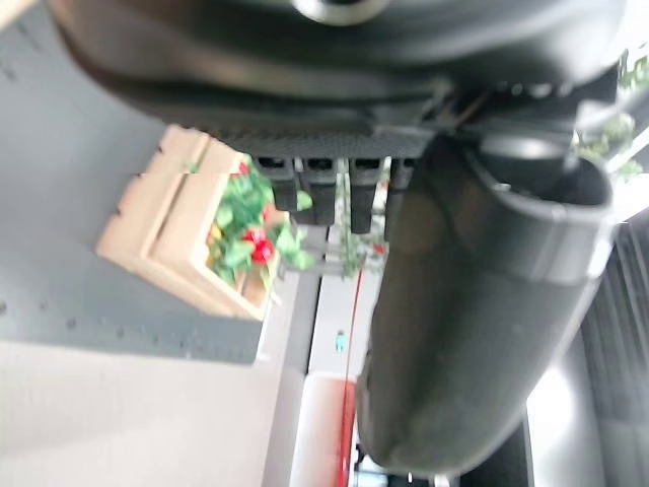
<question>When you look at this picture and think about how far things are from the camera, which would you say is nearer, pixel (544,107) or pixel (317,143)? Return JSON.</question>
<answer>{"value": "pixel (544,107)"}</answer>
<question>How far does pixel (231,264) sit from pixel (391,377)? Measure in meters. Return JSON.</question>
<answer>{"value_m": 0.560}</answer>
<question>Report the depth value at pixel (231,264). Measure in meters. Return JSON.</question>
<answer>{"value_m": 0.593}</answer>
<question>From pixel (279,199), how far is pixel (217,135)? Measure in meters. Return JSON.</question>
<answer>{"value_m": 0.068}</answer>
